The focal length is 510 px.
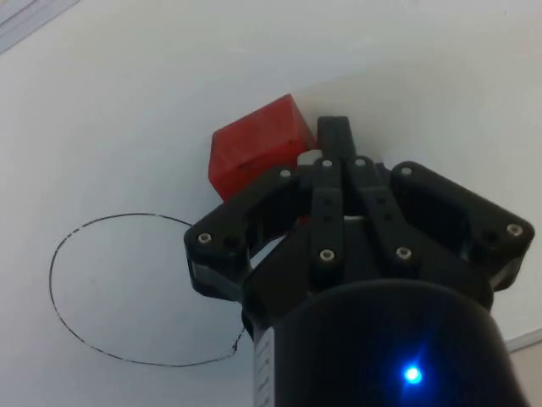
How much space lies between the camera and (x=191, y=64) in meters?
0.261

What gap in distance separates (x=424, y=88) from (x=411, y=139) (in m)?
0.030

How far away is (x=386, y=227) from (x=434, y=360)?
4.8cm

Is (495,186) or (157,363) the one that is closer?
(495,186)

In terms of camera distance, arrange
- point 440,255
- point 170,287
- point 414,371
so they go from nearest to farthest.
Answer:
point 414,371, point 440,255, point 170,287

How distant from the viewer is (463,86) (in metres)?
0.275

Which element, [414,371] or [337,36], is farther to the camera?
[337,36]

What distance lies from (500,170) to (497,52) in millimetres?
74

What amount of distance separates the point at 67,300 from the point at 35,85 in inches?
6.09

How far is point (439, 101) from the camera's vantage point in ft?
0.918

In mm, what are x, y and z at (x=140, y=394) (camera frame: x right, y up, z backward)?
(-108, -148, -422)

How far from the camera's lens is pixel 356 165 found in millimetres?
184

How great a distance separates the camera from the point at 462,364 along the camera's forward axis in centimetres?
10.3

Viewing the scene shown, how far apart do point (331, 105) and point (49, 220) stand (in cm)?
18.1

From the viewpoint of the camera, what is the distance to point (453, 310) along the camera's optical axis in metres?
0.113

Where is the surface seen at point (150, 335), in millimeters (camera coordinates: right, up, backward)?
(-90, -90, -379)

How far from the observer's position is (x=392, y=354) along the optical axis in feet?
0.341

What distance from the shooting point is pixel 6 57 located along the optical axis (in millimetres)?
255

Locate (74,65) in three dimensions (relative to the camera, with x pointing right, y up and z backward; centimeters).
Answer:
(-9.9, 7.3, -25.9)

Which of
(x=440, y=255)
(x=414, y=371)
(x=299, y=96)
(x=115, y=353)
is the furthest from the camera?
(x=115, y=353)

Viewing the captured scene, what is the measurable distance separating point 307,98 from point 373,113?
1.49 inches

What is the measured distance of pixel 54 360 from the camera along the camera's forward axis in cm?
39.1

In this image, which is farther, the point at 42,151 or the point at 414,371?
the point at 42,151
